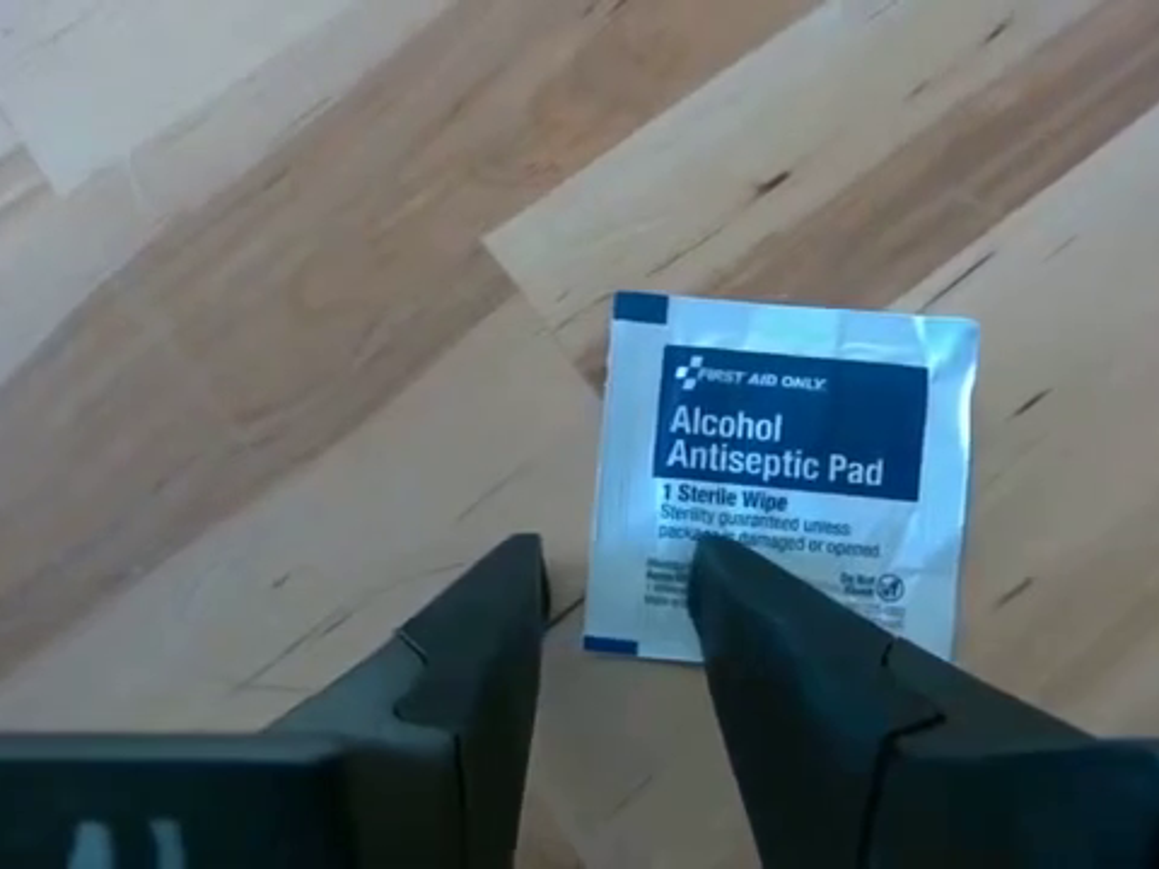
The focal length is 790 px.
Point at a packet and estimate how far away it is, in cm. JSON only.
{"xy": [783, 409], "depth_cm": 10.5}
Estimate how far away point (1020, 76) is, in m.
0.113
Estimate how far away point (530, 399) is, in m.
0.108
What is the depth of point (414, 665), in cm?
6.7
